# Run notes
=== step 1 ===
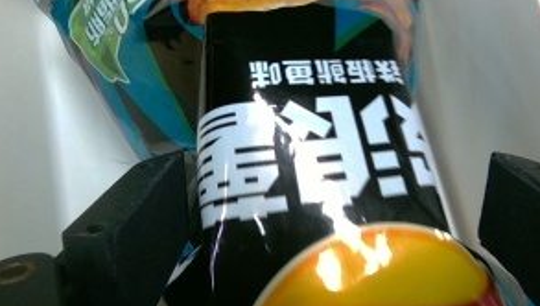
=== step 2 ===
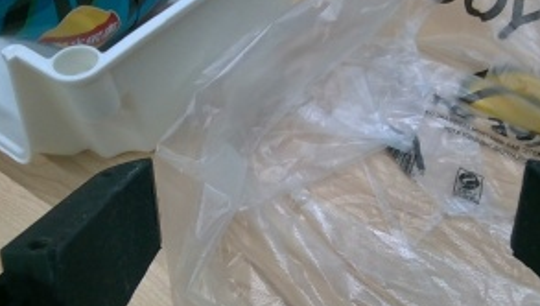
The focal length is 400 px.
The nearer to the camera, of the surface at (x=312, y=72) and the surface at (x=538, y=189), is the surface at (x=538, y=189).
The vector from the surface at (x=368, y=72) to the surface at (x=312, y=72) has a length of 4.4 cm.
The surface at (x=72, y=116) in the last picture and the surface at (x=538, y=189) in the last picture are 17.3 cm apart.
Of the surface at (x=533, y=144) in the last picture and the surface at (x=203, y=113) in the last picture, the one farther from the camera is the surface at (x=533, y=144) in the last picture.
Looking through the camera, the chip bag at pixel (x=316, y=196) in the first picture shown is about 7.3 cm away.
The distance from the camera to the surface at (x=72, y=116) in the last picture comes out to 17.8 cm.
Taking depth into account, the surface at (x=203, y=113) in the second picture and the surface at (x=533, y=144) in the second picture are 18.7 cm apart.
